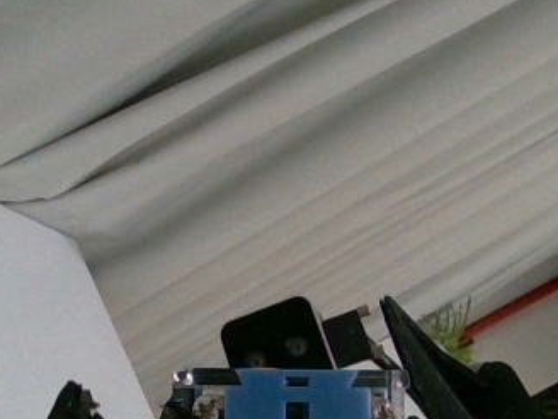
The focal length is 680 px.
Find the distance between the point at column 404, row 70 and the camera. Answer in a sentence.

The estimated depth of the point at column 404, row 70 from the camera is 0.96 meters.

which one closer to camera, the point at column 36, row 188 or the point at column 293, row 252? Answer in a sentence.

Looking at the point at column 36, row 188 and the point at column 293, row 252, what sits nearer the lens is the point at column 36, row 188.

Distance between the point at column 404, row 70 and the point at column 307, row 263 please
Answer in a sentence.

The point at column 404, row 70 and the point at column 307, row 263 sit about 0.48 meters from each other.

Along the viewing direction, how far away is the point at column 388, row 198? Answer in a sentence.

The scene depth at the point at column 388, row 198 is 1.24 meters.

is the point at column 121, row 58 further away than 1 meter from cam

no

